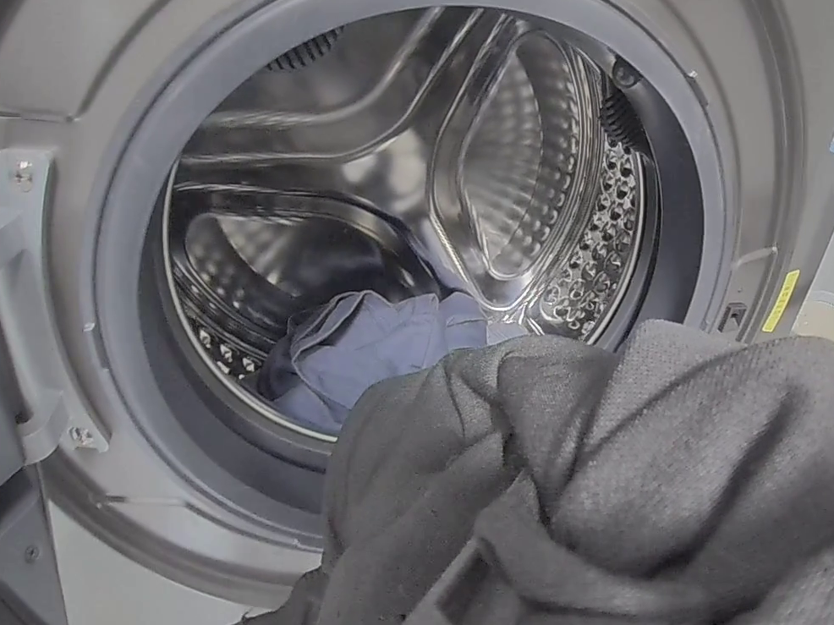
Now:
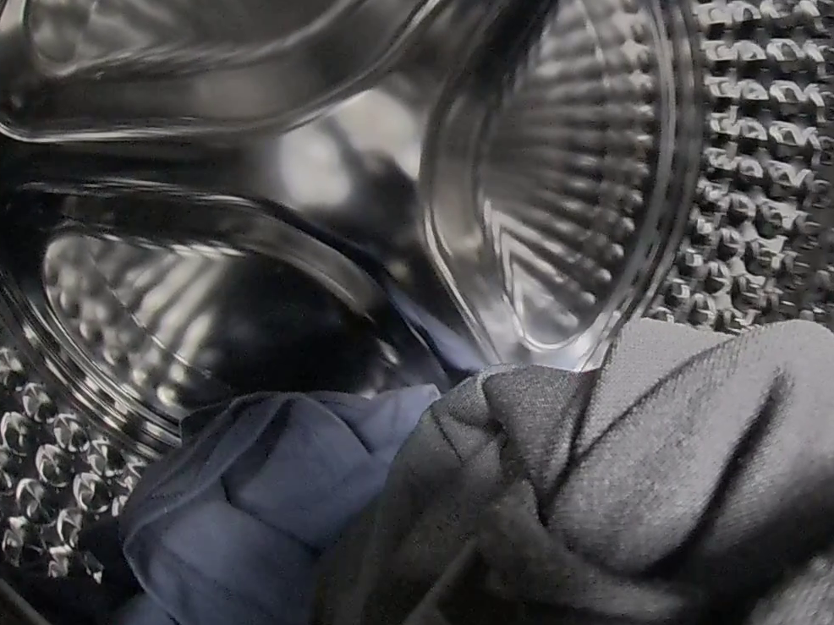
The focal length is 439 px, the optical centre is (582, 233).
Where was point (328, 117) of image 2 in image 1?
[372, 149]
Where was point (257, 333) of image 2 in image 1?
[326, 270]
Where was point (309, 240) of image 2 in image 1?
[363, 214]
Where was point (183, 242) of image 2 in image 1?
[287, 218]
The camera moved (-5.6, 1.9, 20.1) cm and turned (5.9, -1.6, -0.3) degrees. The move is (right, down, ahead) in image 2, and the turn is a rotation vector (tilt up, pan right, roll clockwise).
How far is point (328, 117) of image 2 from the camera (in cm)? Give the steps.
Match in image 1: (372, 149)
Lens distortion: too large to triangulate
Estimated depth ≈ 20.7 cm
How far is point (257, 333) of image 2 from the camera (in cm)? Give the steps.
Match in image 1: (326, 270)
Lens distortion: too large to triangulate
Estimated depth ≈ 25.1 cm
